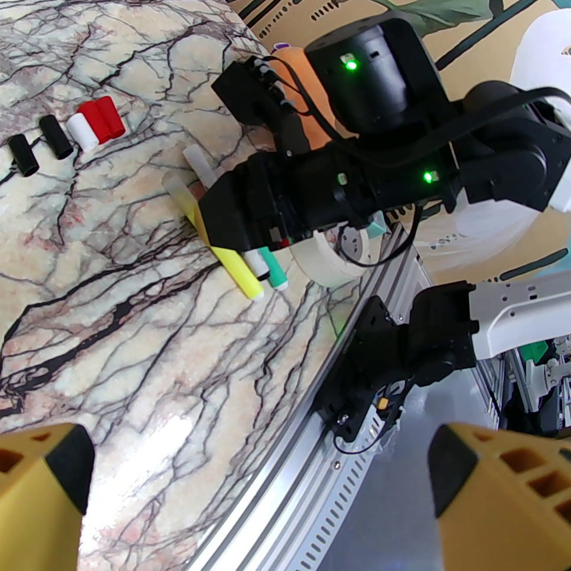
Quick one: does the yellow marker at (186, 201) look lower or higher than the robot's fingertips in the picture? The yellow marker at (186, 201) is higher in the picture.
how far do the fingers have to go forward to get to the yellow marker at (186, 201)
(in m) I'd say 0.269 m.
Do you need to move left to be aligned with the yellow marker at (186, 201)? yes
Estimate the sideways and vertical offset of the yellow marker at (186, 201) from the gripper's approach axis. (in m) The gripper should go 0.052 m to the left and 0.029 m down.
